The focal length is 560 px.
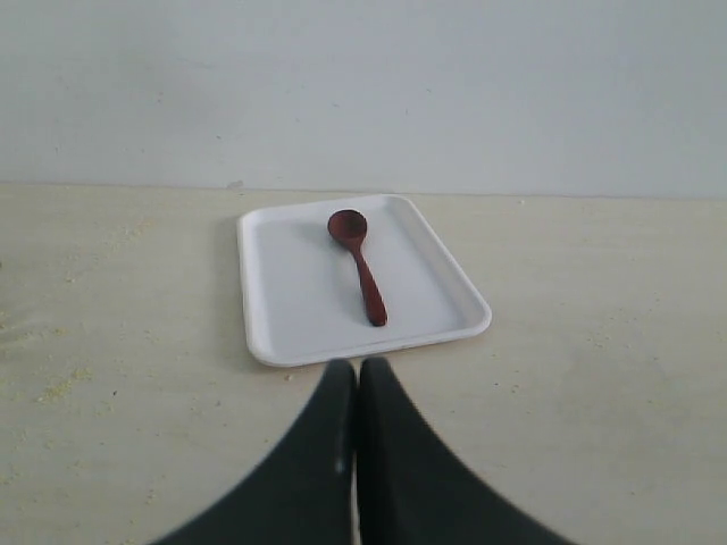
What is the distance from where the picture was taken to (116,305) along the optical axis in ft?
1.60

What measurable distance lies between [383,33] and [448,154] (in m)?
0.15

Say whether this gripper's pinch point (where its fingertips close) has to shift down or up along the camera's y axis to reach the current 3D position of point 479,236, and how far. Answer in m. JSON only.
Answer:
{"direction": "up", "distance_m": 0.043}

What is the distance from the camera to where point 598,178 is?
0.65 meters

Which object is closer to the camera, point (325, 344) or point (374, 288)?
point (325, 344)

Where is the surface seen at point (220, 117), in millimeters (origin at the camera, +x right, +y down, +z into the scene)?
(-161, -149, 643)

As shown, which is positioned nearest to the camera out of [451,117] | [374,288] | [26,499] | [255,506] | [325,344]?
[255,506]

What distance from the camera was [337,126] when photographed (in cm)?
63.9

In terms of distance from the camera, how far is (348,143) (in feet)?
2.13

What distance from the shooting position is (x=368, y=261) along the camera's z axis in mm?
541

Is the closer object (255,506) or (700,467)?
(255,506)

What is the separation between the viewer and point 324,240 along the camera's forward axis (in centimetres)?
57.9

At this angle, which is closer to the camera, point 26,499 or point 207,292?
point 26,499

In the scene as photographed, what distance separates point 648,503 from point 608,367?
0.11 m

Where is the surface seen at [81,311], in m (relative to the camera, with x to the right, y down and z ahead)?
(-0.239, 0.055, 0.480)

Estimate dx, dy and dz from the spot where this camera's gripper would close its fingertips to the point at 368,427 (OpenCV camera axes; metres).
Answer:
(0.002, -0.003, -0.029)

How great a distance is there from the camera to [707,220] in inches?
24.00

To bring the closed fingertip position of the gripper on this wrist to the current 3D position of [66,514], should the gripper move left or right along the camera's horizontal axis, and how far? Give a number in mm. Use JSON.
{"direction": "left", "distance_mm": 165}

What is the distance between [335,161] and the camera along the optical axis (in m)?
0.66

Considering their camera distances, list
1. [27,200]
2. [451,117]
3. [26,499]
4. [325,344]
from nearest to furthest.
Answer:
[26,499], [325,344], [451,117], [27,200]

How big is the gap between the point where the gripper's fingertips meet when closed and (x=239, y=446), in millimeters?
265

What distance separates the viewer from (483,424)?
368mm

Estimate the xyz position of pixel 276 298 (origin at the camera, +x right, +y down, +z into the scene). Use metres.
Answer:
(-0.075, 0.044, 0.491)

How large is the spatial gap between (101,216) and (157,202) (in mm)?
62

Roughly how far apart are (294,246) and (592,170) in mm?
353

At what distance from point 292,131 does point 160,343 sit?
30.2cm

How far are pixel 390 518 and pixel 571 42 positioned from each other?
0.59 m
